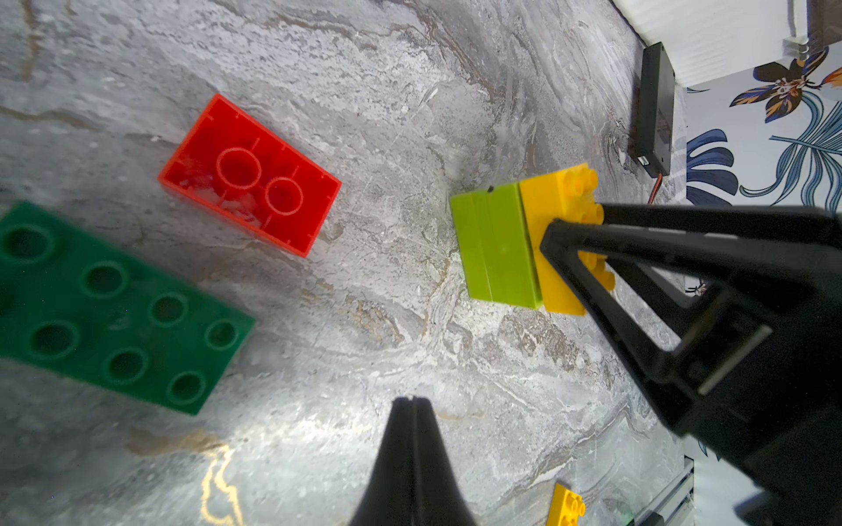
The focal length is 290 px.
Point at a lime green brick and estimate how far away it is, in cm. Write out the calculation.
Pixel: (489, 222)
Edge pixels: (483, 190), (506, 303)
Size in the image = sqrt((506 - 483)^2 + (303 - 190)^2) = 115 px
True size ≈ 6.3 cm
Depth = focal length * true size / size in the image = 290 * 6.3 / 115 = 15.9 cm
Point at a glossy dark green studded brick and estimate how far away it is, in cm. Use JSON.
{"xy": [101, 320], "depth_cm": 7.9}
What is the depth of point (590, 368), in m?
0.29
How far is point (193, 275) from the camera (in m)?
0.11
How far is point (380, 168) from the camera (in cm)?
15.5
